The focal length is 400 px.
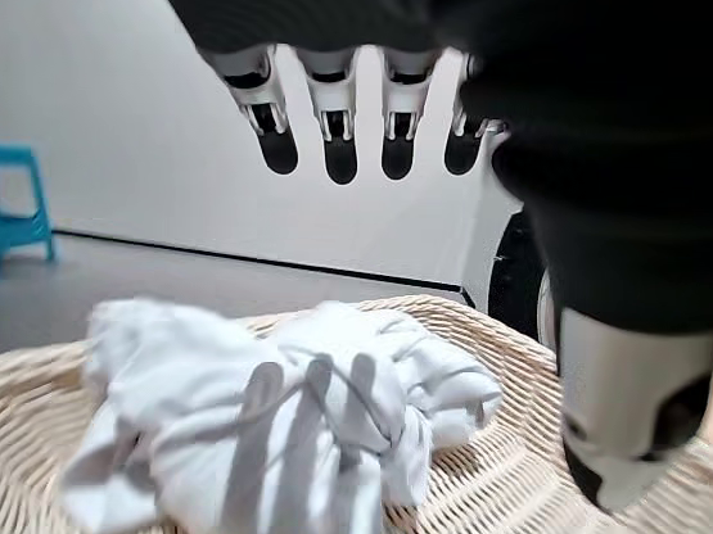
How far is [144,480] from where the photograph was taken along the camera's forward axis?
0.738 ft

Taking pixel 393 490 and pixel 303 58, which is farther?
pixel 393 490

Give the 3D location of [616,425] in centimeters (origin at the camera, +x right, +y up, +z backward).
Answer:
(4.9, -3.0, -7.7)

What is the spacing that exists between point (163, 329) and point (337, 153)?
0.536 ft

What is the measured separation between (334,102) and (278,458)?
0.579 feet

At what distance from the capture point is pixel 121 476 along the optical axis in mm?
224

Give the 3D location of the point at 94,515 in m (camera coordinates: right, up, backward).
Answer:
(-0.141, -0.134, -0.209)

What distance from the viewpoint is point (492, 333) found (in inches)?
14.74

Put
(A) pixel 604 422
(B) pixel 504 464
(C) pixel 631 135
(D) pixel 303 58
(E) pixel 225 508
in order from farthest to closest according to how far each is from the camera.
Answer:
1. (B) pixel 504 464
2. (E) pixel 225 508
3. (D) pixel 303 58
4. (A) pixel 604 422
5. (C) pixel 631 135

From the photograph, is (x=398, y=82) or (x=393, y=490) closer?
(x=398, y=82)

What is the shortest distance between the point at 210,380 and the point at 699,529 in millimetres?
312

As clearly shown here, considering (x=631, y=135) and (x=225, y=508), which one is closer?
(x=631, y=135)

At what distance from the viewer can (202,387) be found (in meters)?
0.23

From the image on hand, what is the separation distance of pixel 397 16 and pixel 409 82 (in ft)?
0.26

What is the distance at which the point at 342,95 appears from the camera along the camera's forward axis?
0.509 ft

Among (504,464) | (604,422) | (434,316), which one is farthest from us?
(434,316)

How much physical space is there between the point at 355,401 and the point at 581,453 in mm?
161

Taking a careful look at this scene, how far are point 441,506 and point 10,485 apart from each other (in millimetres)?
248

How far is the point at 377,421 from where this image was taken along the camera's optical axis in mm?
233

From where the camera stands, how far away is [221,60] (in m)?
0.11

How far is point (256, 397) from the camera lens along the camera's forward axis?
226 mm

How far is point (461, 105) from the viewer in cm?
6.9

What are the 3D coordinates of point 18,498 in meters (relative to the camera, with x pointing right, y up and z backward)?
(-0.181, -0.124, -0.206)
